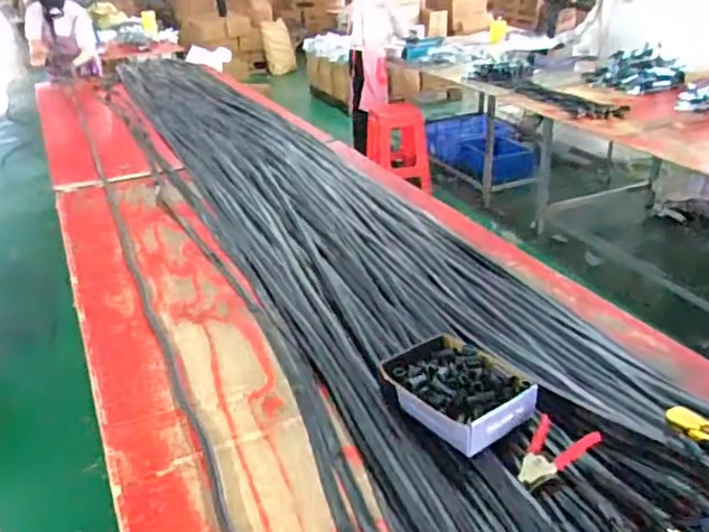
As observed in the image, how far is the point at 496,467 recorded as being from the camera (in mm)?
1069

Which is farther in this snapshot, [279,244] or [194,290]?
[279,244]

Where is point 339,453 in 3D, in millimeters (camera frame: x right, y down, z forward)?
(-27, 349, 1175)

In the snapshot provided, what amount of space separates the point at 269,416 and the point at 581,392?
2.042 ft

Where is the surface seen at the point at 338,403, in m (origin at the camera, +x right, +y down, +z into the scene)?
(-0.032, 0.282, 1.290)

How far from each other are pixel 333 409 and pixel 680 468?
2.057 ft

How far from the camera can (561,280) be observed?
1.754 meters

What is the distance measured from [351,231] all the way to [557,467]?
3.643ft

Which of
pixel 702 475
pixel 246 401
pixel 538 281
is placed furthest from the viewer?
pixel 538 281

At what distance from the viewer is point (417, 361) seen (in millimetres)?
1267

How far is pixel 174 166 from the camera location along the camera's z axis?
265.6 cm

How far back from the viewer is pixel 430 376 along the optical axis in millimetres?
1229

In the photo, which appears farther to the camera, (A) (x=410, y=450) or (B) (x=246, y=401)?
(B) (x=246, y=401)

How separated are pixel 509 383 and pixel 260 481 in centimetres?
49.2

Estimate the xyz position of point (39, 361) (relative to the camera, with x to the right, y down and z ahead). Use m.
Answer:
(-1.261, 0.382, 2.535)

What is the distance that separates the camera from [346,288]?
166.0 cm

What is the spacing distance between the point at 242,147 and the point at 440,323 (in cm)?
153.2

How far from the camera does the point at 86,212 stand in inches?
88.93

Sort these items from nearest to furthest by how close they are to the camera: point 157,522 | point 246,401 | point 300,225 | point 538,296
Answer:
point 157,522
point 246,401
point 538,296
point 300,225

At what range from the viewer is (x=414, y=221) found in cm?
203.7

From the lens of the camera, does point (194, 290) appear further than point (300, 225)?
No

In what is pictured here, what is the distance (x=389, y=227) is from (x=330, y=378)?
0.753 metres

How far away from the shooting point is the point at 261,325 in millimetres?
1568
